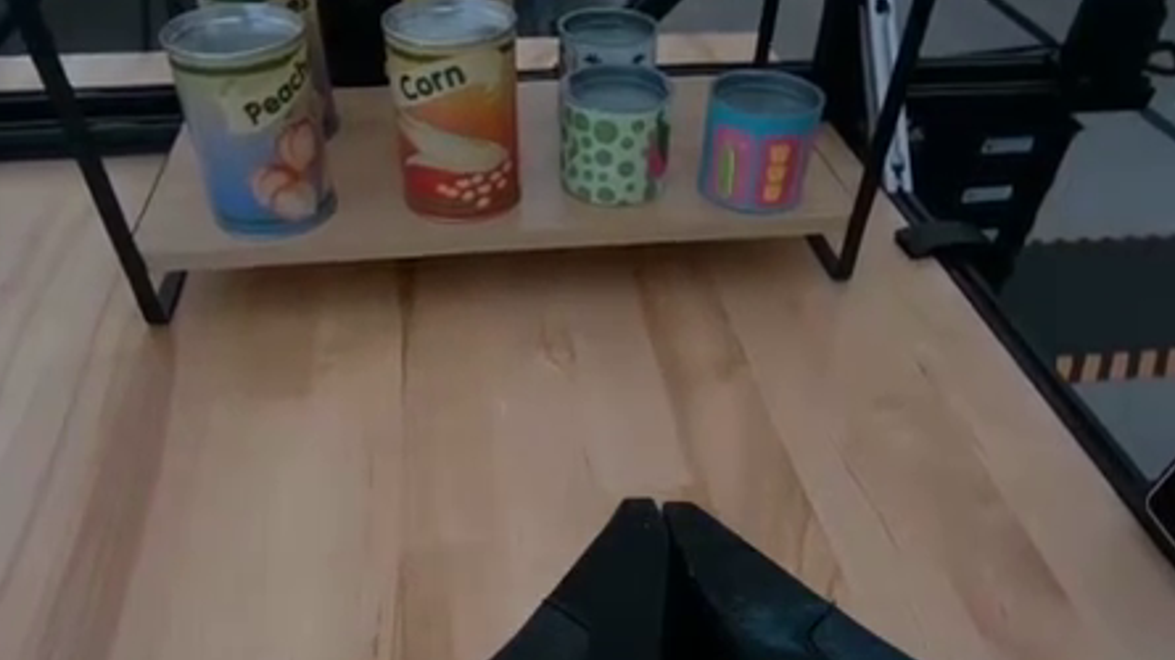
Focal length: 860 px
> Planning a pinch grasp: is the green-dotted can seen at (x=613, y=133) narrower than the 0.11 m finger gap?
yep
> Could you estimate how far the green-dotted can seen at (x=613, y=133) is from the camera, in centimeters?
around 46.9 cm
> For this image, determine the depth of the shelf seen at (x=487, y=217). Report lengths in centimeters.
around 48.0 cm
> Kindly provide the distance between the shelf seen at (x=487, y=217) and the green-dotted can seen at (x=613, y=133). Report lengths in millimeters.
around 84 mm
